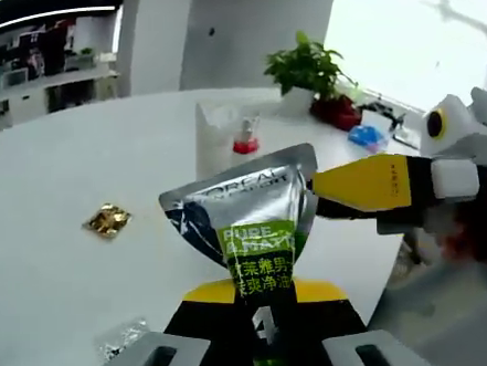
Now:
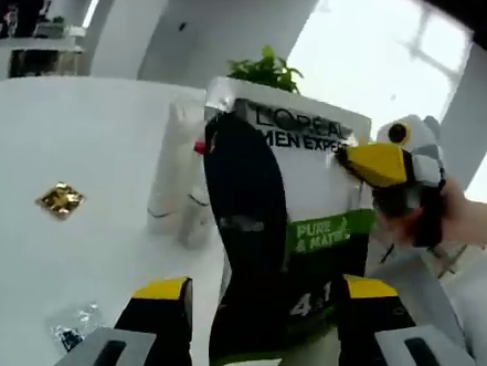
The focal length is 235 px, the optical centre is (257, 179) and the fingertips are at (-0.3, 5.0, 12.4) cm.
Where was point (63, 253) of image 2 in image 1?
[112, 274]
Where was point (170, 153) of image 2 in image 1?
[206, 158]
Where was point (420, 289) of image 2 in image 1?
out of view
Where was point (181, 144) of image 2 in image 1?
[216, 147]
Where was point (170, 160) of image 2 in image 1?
[206, 166]
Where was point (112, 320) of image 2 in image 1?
[161, 327]
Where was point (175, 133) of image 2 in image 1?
[206, 136]
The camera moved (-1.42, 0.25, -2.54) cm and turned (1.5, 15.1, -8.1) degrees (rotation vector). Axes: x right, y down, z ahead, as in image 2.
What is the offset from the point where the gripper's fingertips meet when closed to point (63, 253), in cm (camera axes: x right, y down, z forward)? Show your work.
In image 1: (112, 274)
Lens distortion: too large to triangulate
Depth by eye ≈ 18.9 cm
Right of the camera ≈ -22.2 cm
Down from the camera ≈ 8.5 cm
Offset = (right, down, depth) - fingertips = (-22.2, 8.5, 18.9) - (-0.3, 5.0, 12.4) = (-21.9, 3.5, 6.5) cm
Would the fingertips close on that exact spot? no
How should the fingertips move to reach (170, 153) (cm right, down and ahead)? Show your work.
In image 1: (206, 158)
Lens distortion: too large to triangulate
Depth by eye ≈ 24.2 cm
Right of the camera ≈ -9.5 cm
Down from the camera ≈ -2.9 cm
Offset = (right, down, depth) - fingertips = (-9.5, -2.9, 24.2) - (-0.3, 5.0, 12.4) = (-9.2, -7.9, 11.8) cm
Would the fingertips close on that exact spot? no
